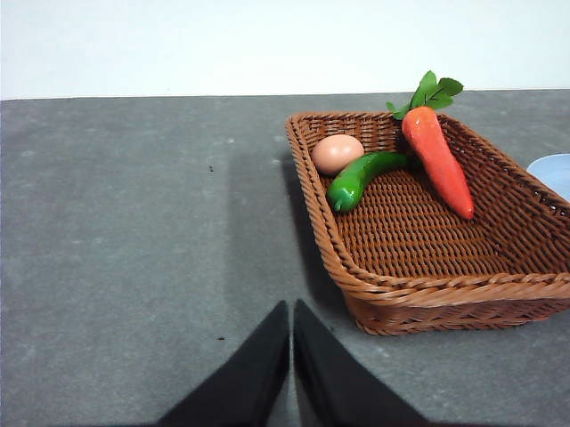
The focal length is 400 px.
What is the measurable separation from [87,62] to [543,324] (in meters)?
0.691

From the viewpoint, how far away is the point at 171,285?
30.8 centimetres

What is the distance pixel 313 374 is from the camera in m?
0.082

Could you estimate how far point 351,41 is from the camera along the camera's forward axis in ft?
2.328

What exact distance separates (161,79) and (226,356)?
55.7cm

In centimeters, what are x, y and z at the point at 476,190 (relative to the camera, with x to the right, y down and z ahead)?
(17.5, -2.2, 38.5)

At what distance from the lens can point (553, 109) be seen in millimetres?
717

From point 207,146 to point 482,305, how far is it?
1.275 ft

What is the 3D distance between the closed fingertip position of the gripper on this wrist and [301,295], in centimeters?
18.1

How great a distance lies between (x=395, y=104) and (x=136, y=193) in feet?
1.569

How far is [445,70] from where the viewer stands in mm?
777

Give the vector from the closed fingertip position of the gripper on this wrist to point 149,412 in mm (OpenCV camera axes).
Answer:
(-79, 79, 100)

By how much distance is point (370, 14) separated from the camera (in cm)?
69.3

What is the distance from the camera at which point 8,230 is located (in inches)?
14.05

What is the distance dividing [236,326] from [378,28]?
619mm

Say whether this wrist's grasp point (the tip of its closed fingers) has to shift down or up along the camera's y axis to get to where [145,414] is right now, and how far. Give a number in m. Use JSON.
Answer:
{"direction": "down", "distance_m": 0.080}

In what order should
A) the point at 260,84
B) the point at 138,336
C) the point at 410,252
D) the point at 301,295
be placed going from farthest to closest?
the point at 260,84
the point at 410,252
the point at 301,295
the point at 138,336

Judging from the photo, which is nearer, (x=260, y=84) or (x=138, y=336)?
(x=138, y=336)

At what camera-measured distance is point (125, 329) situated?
0.270 metres

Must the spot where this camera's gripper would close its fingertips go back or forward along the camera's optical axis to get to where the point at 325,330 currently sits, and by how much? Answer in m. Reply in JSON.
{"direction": "back", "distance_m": 0.023}

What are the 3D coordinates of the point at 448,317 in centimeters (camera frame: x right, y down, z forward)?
(9.9, 6.5, 25.6)

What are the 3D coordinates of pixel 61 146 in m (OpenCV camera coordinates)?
(-0.288, -0.085, 0.510)

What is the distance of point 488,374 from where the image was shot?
251 mm

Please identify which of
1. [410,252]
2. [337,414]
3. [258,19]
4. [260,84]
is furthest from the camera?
[260,84]

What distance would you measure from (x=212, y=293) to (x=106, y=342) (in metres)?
0.076

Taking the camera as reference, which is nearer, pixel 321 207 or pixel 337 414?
pixel 337 414
